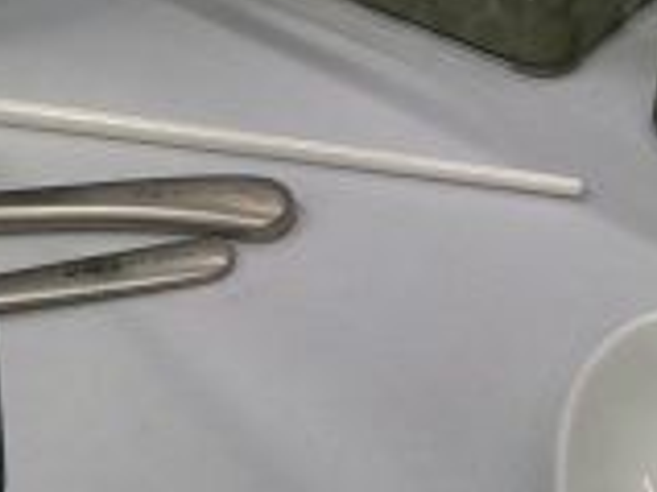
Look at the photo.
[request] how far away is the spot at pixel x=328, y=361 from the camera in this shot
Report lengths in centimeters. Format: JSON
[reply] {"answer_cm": 18.3}
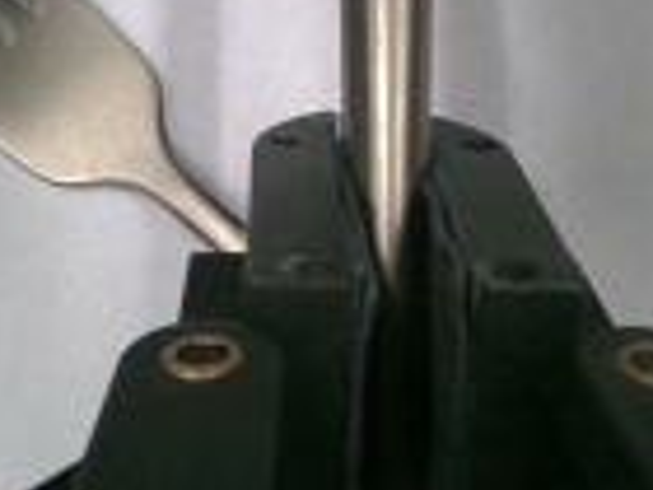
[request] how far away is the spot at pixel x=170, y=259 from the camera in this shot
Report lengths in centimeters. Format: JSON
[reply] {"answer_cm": 13.9}
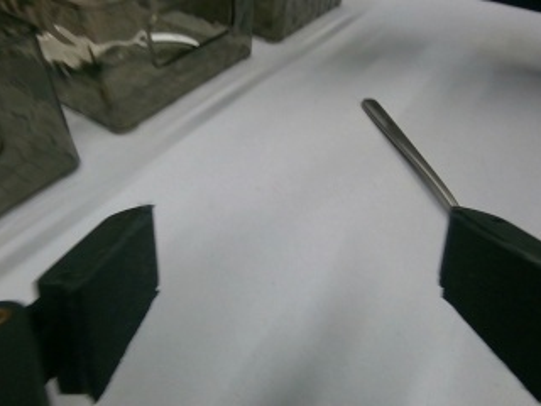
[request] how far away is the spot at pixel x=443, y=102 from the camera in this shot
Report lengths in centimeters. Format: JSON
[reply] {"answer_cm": 29.0}
